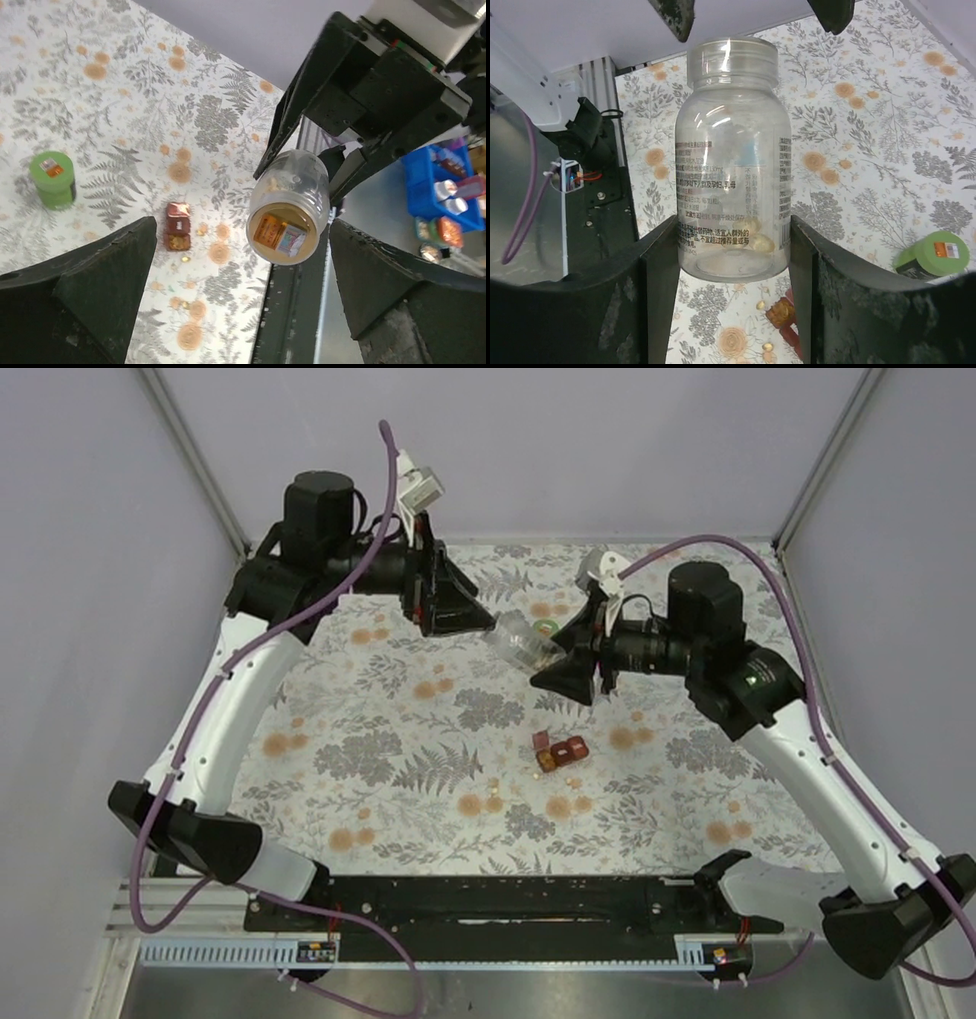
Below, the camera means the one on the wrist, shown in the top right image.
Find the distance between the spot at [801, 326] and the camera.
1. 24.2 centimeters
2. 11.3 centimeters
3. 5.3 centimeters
2.
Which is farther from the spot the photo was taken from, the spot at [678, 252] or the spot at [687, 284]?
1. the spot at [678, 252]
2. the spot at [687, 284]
2.
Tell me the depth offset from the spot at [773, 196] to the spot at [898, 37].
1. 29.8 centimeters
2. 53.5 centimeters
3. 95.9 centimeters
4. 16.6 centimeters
2.
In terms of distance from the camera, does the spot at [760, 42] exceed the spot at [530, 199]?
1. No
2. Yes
1.
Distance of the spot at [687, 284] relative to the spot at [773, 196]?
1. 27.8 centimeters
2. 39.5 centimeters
2.
